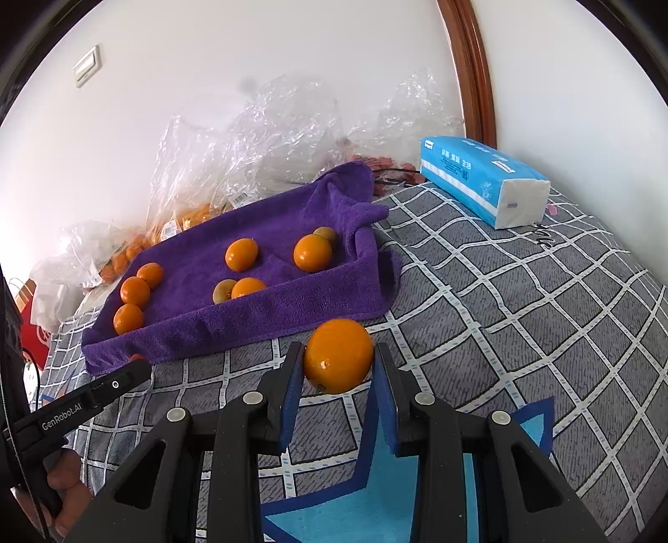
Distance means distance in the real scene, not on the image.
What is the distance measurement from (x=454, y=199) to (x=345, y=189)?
138 millimetres

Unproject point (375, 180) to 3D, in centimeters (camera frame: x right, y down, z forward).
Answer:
(5.1, -14.5, 33.3)

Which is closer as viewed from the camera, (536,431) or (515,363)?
(536,431)

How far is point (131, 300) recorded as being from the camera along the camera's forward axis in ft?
0.762

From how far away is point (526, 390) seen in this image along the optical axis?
9.8cm

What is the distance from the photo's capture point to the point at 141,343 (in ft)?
0.564

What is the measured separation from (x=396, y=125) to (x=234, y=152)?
0.886 feet

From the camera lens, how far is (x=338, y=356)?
3.95 inches

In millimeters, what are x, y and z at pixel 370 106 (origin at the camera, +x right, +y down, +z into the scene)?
(61, -345, 410)

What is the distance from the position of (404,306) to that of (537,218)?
195 millimetres

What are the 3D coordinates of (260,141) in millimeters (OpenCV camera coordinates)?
(-112, -204, 315)

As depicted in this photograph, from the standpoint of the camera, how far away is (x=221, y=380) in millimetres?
166

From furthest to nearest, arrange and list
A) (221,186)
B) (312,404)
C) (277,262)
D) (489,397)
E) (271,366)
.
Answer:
1. (221,186)
2. (277,262)
3. (271,366)
4. (312,404)
5. (489,397)

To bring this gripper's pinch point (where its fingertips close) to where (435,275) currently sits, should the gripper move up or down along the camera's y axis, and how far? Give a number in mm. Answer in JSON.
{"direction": "up", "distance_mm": 43}

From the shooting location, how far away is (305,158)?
0.333 metres

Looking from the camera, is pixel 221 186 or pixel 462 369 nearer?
pixel 462 369

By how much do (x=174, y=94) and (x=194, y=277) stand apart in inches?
15.30

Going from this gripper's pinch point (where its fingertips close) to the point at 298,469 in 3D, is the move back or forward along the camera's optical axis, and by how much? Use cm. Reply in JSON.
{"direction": "back", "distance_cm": 2.1}

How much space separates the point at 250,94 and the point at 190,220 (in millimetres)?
261

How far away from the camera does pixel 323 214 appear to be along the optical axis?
0.299m

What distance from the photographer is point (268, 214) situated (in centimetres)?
32.9

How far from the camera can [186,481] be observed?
0.043 metres

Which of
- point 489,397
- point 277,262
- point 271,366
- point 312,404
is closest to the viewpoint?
point 489,397

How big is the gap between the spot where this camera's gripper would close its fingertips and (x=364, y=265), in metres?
0.066

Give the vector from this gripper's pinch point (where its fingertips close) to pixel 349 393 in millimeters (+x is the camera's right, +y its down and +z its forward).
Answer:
(5, 26, 10)

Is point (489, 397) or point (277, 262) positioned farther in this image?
point (277, 262)

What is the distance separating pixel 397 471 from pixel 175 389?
0.565 ft
